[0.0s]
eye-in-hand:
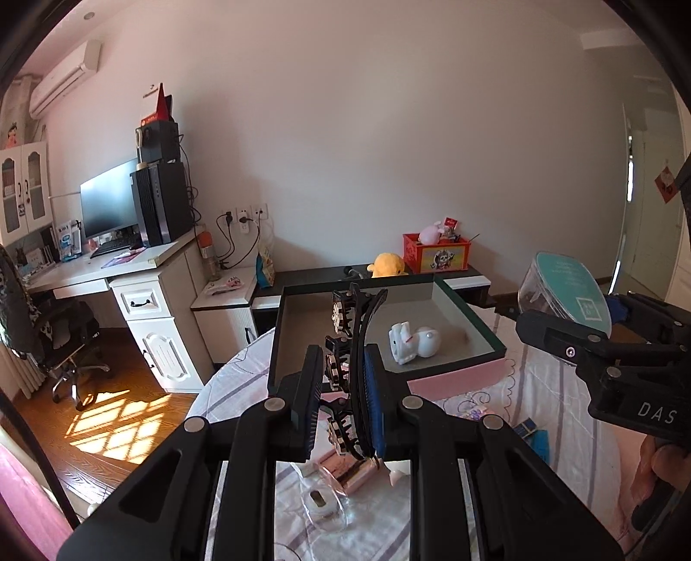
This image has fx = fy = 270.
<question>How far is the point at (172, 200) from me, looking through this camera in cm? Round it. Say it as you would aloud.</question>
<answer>one hundred two centimetres</answer>
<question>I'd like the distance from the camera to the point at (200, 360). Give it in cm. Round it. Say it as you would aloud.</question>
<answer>one hundred thirteen centimetres</answer>
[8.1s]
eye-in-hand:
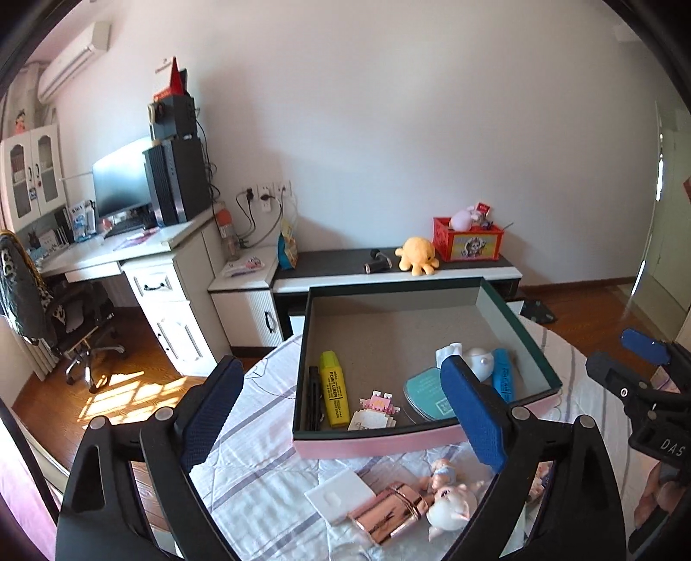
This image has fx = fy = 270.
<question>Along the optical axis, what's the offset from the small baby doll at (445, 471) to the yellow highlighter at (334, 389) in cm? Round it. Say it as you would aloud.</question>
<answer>eleven centimetres</answer>
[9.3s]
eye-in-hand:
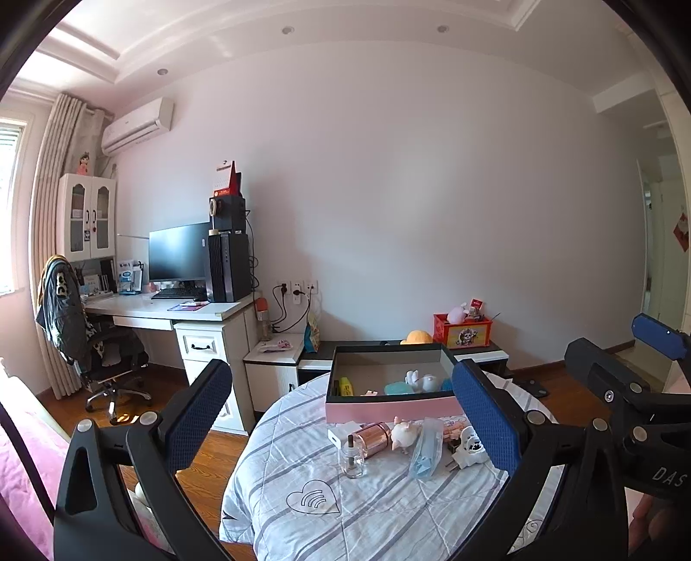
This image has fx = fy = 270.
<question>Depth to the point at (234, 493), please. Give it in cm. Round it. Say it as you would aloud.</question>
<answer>twenty-eight centimetres</answer>
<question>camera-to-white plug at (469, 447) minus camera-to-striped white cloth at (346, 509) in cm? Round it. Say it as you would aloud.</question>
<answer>seven centimetres</answer>
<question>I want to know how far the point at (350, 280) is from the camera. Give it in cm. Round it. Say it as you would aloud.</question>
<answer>one hundred sixty-three centimetres</answer>
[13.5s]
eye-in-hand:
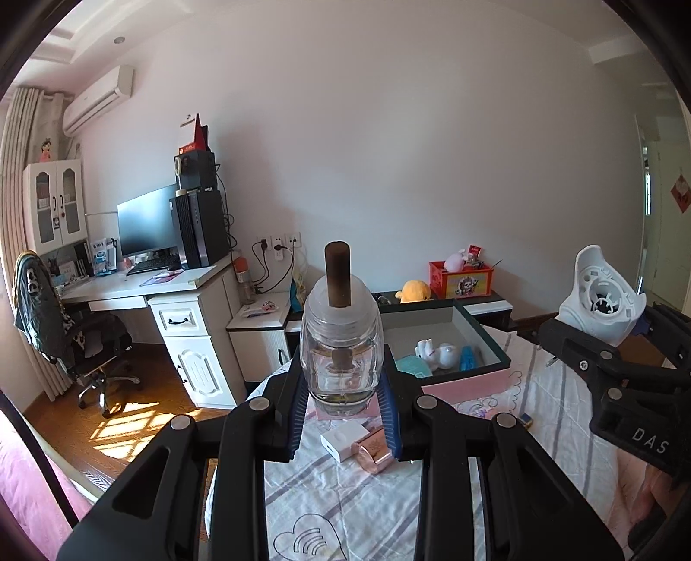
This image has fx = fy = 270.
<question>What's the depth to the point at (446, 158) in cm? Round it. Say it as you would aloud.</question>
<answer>one hundred thirty-two centimetres</answer>
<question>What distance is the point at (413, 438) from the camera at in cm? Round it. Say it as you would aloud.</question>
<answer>six centimetres</answer>
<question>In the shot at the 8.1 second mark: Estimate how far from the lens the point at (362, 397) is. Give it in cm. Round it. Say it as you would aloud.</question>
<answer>twenty-eight centimetres</answer>
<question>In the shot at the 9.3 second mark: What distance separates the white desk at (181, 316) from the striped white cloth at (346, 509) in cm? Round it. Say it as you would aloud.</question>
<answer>one hundred twenty-two centimetres</answer>
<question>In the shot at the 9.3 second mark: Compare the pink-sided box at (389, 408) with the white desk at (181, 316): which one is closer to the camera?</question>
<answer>the pink-sided box</answer>
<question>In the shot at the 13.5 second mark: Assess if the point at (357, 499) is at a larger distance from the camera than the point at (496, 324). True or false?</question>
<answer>false</answer>
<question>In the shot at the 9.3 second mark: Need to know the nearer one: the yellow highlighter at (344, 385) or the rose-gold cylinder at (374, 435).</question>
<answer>the rose-gold cylinder</answer>
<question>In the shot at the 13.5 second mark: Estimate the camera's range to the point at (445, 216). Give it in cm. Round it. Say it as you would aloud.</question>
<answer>one hundred forty-three centimetres</answer>
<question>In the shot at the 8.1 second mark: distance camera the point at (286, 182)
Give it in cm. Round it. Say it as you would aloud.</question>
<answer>one hundred twenty-three centimetres</answer>
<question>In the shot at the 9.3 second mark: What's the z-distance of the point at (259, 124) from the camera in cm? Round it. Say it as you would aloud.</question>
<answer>one hundred fifty-three centimetres</answer>
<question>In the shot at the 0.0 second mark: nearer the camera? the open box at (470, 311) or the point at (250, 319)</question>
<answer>the open box at (470, 311)</answer>
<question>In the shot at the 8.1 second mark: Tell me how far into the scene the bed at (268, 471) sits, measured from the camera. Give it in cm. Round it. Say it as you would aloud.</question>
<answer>twenty-one centimetres</answer>
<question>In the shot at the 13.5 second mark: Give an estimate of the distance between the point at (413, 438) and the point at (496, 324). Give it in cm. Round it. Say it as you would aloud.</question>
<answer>one hundred forty-five centimetres</answer>
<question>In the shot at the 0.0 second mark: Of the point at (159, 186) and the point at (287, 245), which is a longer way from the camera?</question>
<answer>the point at (287, 245)</answer>
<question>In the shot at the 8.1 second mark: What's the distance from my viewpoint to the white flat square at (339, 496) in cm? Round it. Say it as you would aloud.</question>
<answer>seventeen centimetres</answer>
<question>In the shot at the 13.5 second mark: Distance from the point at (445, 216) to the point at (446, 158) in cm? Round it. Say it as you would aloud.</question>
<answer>thirty-five centimetres</answer>
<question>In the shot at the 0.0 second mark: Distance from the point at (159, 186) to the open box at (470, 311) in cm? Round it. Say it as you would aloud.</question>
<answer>one hundred twenty-one centimetres</answer>
